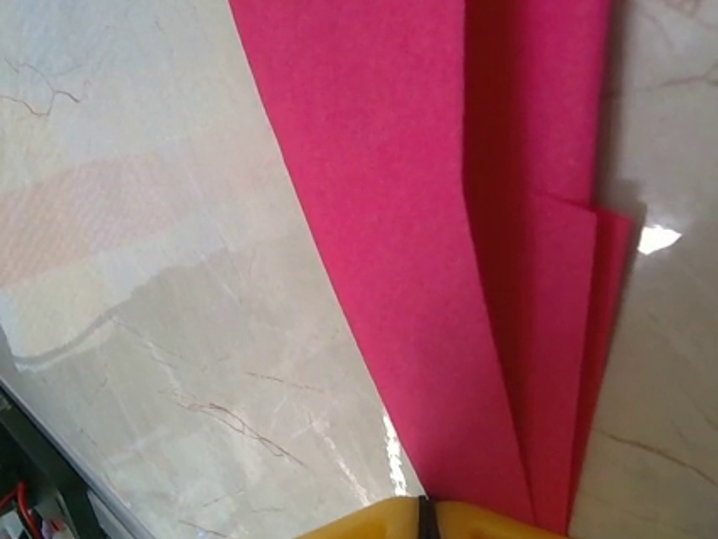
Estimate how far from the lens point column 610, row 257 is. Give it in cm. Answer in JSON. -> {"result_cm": 5.6}
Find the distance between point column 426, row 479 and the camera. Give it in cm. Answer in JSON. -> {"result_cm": 8.9}
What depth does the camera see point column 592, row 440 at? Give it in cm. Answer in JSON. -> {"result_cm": 6.6}
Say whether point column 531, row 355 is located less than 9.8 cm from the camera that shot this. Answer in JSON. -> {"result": true}
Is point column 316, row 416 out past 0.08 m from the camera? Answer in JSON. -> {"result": true}
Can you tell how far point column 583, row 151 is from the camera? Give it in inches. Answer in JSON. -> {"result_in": 2.1}
